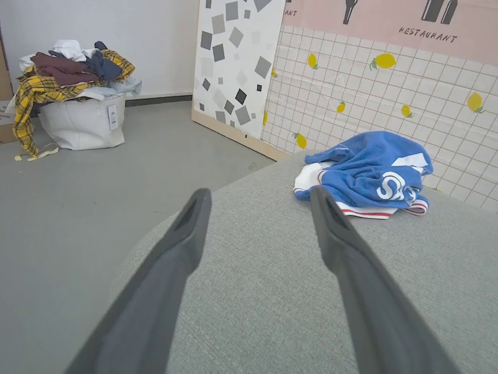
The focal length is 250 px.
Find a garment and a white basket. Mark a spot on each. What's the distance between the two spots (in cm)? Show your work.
Garment: pixel (371, 174), depth ≈ 35.9 cm
White basket: pixel (83, 122), depth ≈ 108.1 cm
Difference in the image plane ≈ 92.6 cm
Depth difference = 108.1 − 35.9 = 72.2 cm
Straight-line distance = √(difference in the image plane² + depth difference²) = √(92.6² + 72.2²) = 117.4 cm
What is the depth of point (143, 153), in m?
1.23
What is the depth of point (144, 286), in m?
0.06
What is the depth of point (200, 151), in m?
1.33
